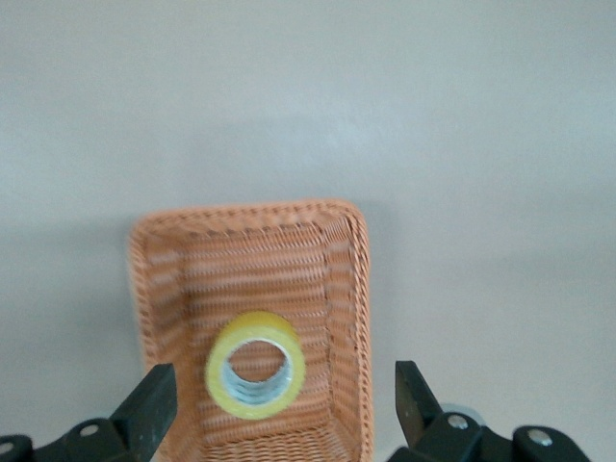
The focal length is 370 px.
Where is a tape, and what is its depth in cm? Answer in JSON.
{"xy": [248, 399], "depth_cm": 42.9}
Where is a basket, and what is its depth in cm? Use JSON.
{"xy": [208, 265], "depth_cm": 43.4}
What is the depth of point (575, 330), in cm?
51.1
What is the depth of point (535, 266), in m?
0.49
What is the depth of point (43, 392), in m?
0.43
